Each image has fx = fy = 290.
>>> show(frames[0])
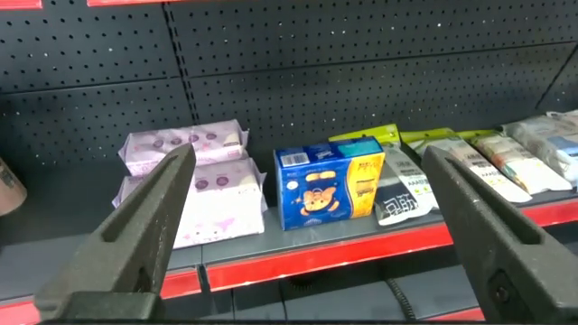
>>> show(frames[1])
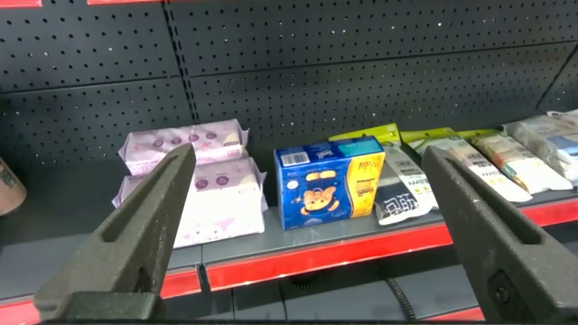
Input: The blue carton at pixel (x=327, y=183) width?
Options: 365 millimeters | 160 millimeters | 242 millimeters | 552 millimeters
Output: 160 millimeters
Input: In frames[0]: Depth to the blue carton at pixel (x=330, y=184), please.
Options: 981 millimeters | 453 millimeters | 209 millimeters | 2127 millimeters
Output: 453 millimeters
